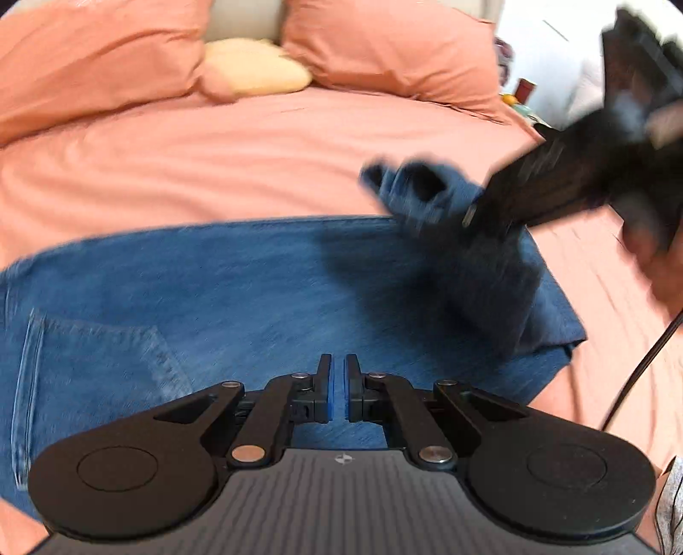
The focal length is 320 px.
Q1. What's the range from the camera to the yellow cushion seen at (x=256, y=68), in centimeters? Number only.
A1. 46.5

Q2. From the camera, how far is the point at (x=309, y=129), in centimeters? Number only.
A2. 41.4

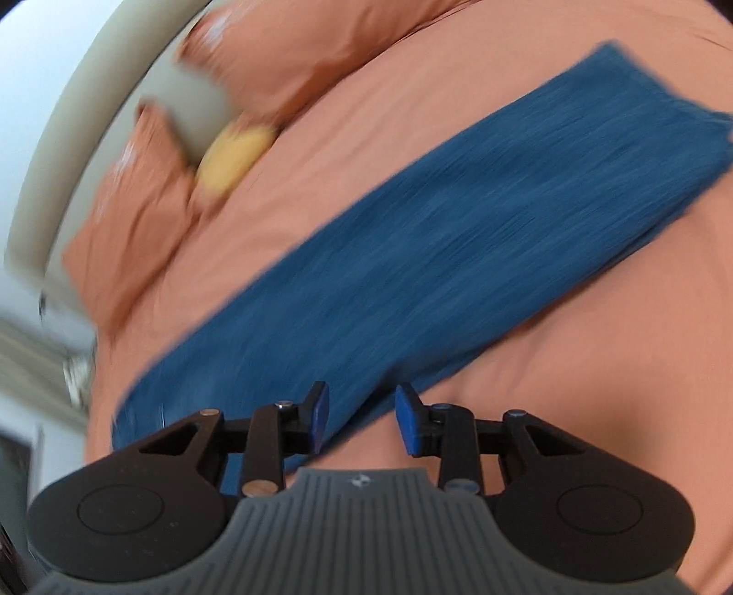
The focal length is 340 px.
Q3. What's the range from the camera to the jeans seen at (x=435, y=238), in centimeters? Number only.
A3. 19.1

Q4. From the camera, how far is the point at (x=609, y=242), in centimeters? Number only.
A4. 12.9

